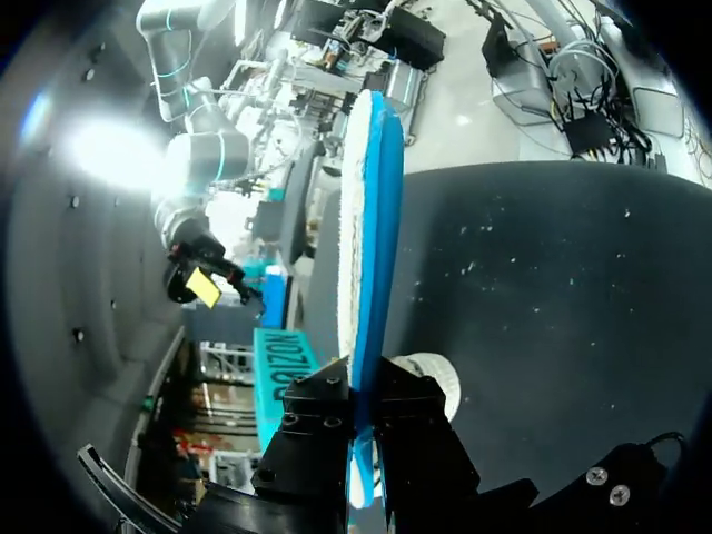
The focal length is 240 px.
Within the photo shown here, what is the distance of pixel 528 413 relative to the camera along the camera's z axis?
0.391 ft

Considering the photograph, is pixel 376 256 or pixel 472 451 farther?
pixel 472 451

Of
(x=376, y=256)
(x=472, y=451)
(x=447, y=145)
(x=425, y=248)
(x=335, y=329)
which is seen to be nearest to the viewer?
(x=376, y=256)

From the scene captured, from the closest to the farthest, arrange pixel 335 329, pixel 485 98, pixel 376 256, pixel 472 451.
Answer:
pixel 376 256, pixel 472 451, pixel 335 329, pixel 485 98

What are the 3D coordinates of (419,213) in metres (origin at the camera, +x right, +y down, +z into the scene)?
(0.069, -0.074, 0.275)

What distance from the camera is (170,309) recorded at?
3.662 metres

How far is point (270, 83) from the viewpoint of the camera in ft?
3.817

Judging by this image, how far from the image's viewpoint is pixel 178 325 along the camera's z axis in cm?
390.1

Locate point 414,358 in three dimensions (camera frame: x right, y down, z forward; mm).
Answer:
(47, 78, 203)

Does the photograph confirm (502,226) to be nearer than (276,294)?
Yes

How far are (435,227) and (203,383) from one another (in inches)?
178.25

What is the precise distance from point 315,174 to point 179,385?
408.2cm

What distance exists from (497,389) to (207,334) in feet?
6.915

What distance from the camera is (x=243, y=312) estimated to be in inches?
66.86

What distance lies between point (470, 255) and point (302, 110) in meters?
3.918

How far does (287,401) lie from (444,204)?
0.236 meters

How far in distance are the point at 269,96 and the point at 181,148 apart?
1473 mm

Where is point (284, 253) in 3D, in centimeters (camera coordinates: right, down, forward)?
(-49.5, -12.8, 141.9)

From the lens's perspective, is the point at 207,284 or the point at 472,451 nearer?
the point at 472,451

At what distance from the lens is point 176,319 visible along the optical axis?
384.4 centimetres

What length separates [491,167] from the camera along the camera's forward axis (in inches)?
7.16

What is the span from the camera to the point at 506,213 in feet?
0.546

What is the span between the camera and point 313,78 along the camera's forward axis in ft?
4.615
